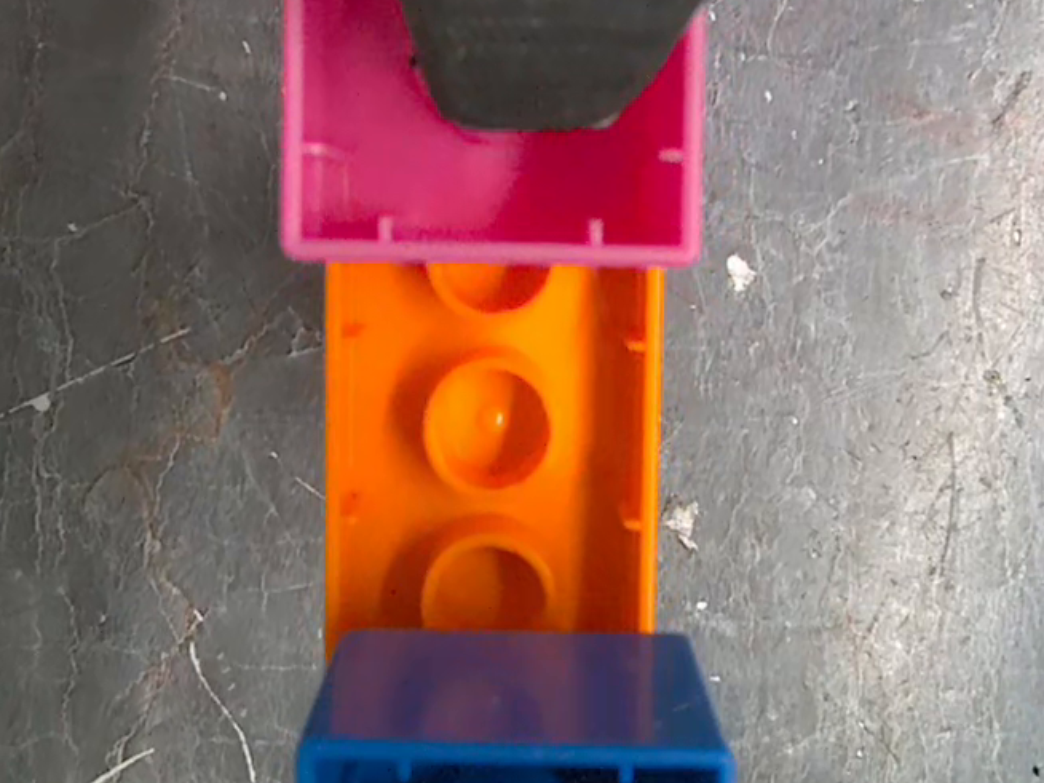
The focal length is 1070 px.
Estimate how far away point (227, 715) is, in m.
0.238
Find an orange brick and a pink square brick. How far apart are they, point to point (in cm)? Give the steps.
Orange brick: at (490, 371), depth ≈ 9.9 cm
Pink square brick: at (406, 184), depth ≈ 9.1 cm
Gap across the image ≈ 1.7 cm
Depth gap = 9.9 - 9.1 = 0.8 cm
Distance = √(gap across the image² + depth gap²) = √(1.7² + 0.8²) = 1.9 cm
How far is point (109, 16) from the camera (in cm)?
22.7
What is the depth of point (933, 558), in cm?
23.5
